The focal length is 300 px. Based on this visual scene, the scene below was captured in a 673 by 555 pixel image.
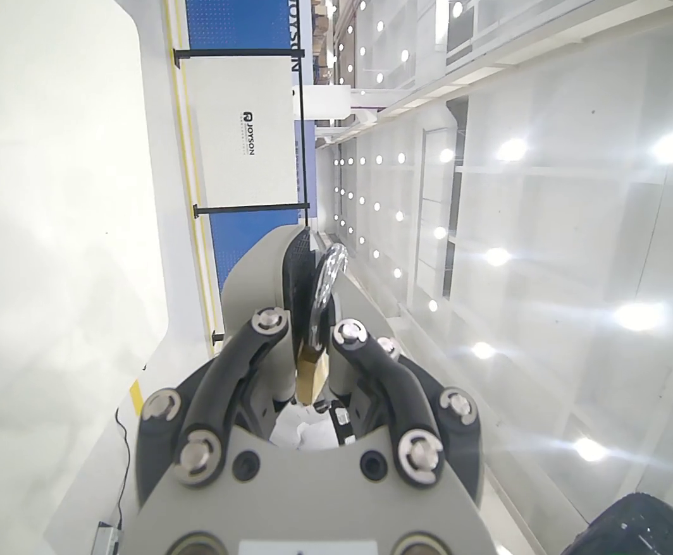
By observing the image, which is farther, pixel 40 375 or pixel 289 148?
pixel 289 148

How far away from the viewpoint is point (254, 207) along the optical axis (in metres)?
3.12

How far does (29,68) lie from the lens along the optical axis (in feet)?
0.78

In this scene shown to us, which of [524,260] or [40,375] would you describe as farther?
[524,260]

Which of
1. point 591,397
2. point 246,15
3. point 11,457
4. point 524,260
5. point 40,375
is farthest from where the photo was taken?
point 524,260

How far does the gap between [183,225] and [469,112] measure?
8.82 m

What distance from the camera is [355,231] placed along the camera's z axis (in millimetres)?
13826

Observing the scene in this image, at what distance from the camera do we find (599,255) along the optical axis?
5955 millimetres

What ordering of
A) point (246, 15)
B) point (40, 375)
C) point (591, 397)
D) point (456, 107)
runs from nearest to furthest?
1. point (40, 375)
2. point (246, 15)
3. point (591, 397)
4. point (456, 107)

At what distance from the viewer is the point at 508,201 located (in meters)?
7.71

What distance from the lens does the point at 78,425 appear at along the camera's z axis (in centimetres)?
34.3

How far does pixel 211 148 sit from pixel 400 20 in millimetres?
10682

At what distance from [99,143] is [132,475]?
79.46 inches

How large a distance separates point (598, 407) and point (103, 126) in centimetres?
856.5

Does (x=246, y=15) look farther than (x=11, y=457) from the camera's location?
Yes

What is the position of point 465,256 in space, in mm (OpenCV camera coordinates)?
(3866, -620, 9228)

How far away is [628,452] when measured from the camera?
5.69 meters

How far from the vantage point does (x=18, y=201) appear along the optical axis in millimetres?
242

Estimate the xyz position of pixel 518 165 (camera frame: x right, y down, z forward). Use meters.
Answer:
(4.419, -2.692, 7.273)

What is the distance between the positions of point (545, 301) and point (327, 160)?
9536 millimetres

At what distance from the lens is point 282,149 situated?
9.564ft

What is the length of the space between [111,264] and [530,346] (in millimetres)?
8918

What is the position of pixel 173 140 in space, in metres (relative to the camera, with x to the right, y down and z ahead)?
(-1.443, -1.216, 2.489)
